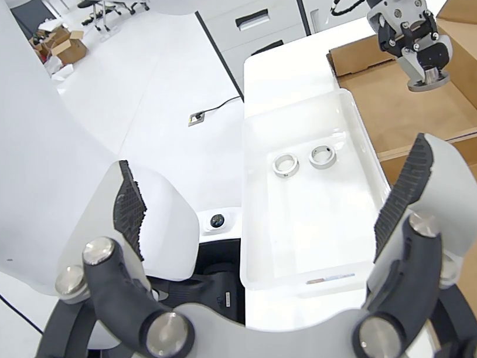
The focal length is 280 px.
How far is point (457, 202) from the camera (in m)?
0.073
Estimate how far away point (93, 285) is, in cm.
6.7
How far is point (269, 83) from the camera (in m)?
0.758
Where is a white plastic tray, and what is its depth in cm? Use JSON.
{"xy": [307, 225], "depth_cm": 44.7}
